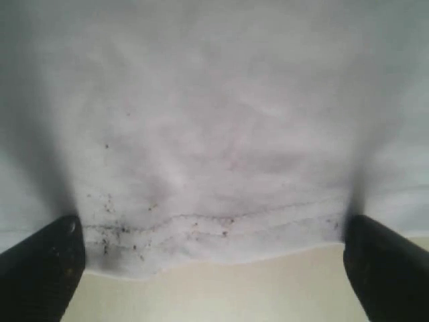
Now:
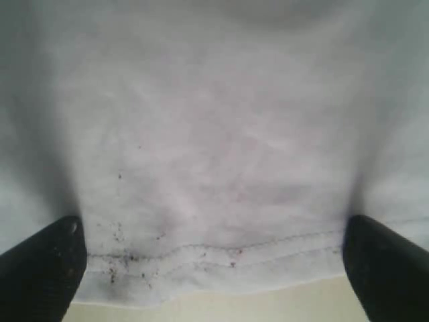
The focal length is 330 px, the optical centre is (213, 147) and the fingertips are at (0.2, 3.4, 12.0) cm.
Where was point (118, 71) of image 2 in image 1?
[103, 32]
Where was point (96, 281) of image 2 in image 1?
[90, 251]
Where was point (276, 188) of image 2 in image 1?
[270, 156]
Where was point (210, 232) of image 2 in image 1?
[202, 201]
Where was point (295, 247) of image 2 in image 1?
[288, 217]
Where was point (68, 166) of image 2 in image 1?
[53, 135]
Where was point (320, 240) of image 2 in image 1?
[315, 209]
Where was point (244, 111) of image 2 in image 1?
[238, 76]
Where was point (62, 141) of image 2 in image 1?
[46, 108]
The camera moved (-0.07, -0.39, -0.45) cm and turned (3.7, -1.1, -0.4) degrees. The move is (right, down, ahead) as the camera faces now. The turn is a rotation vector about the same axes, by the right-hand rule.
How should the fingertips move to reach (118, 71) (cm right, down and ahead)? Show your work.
Same point in image 1: (103, 32)
Lens distortion: small
With the camera's turn undone = (103, 32) rotated by (-3.7, 1.1, 0.4) degrees = (113, 55)
Parallax in y = 55 - 71 = -16 px
Pixels from centre = 55 - 147 = -92 px
Depth = (focal length * move down - pixels from centre * move ahead) / parallax = (330 * (-0.39) - (-92) * (-0.45)) / (-16) = (-128.7 - 41.4) / (-16) = -170.1 / (-16) = 10.6 cm
Right of the camera = (x - centre x) * depth / focal length = (118 - 213) * 10.6 / 330 = -3.1 cm
Down from the camera = (y - centre y) * depth / focal length = (71 - 147) * 10.6 / 330 = -2.4 cm
Offset = (right, down, depth) - fingertips = (-3.1, -2.4, 10.6) - (0.2, 3.4, 12.0) = (-3.3, -5.8, -1.4) cm
Between the fingers? no
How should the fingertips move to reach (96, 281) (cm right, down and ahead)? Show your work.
Same point in image 1: (90, 251)
Lens distortion: small
With the camera's turn undone = (90, 251) rotated by (-3.7, 1.1, 0.4) degrees = (94, 273)
Parallax in y = 273 - 281 = -8 px, too small to triangulate
Depth ~ 12.8 cm
Right of the camera = (x - centre x) * depth / focal length = (96 - 213) * 12.8 / 330 = -4.5 cm
Down from the camera = (y - centre y) * depth / focal length = (281 - 147) * 12.8 / 330 = 5.2 cm
Offset = (right, down, depth) - fingertips = (-4.5, 5.2, 12.8) - (0.2, 3.4, 12.0) = (-4.7, 1.8, 0.8) cm
Between the fingers? no
